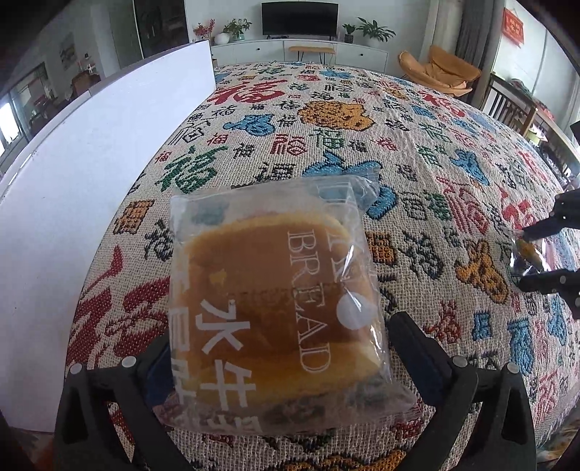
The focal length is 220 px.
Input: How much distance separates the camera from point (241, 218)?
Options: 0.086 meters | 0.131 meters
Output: 0.086 meters
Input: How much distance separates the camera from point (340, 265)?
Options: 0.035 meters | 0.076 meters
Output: 0.076 meters
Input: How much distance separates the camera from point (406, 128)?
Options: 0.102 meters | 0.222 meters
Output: 0.222 meters
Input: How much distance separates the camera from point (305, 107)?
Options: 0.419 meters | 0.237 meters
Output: 0.237 meters
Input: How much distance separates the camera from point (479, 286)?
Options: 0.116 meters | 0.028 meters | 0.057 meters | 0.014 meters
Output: 0.116 meters
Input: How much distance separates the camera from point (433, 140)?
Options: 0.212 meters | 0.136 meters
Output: 0.212 meters
